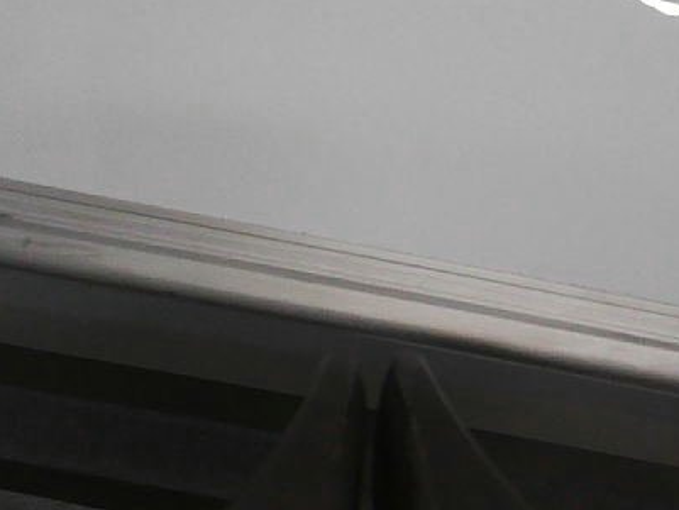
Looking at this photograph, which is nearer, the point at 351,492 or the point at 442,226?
the point at 351,492

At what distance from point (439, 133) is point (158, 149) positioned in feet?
0.225

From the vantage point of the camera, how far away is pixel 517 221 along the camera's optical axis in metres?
0.204

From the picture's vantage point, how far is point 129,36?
202 mm

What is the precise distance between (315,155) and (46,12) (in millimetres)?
73

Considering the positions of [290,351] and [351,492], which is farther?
[290,351]

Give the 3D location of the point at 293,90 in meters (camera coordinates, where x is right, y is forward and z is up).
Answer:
(-0.011, 0.203, 0.040)

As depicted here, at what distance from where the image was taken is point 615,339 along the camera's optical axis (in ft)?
0.652

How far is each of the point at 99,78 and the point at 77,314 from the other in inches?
2.21

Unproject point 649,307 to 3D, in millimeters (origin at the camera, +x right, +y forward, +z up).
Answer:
(76, 205, -13)

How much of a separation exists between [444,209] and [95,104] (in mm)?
88

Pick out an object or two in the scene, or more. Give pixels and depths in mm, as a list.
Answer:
- rail (376,297): 196 mm

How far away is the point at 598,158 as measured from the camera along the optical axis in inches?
8.05

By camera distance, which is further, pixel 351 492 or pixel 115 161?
pixel 115 161

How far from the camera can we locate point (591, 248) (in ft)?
0.672

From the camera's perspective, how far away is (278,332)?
19.4 cm

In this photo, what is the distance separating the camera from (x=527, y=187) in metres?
0.204

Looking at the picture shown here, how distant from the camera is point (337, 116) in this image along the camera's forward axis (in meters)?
0.203
